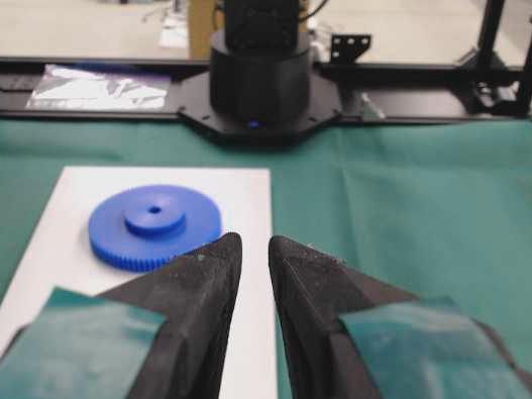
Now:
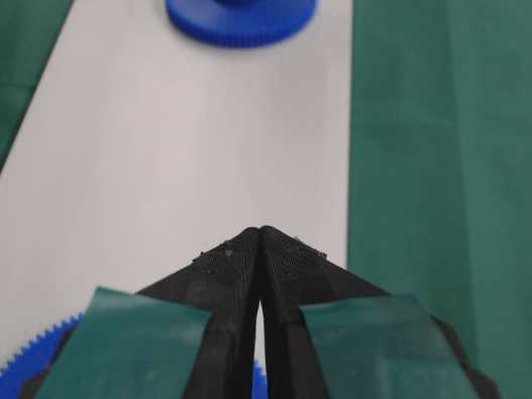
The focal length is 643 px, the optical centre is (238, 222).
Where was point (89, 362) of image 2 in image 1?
on the gripper
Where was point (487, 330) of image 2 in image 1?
out of view
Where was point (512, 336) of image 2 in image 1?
out of view
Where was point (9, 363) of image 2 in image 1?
out of view
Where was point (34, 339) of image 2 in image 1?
out of view
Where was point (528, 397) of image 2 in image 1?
out of view
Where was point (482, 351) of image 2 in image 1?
out of view
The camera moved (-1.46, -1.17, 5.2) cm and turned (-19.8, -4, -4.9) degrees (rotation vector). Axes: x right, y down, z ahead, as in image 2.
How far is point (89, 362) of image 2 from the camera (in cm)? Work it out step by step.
Match in image 1: it moves with the camera, so can't triangulate
Depth ≈ 7.8 cm
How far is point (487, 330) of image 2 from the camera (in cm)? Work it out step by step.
Match in image 1: out of view, so can't triangulate
Depth ≈ 35.3 cm
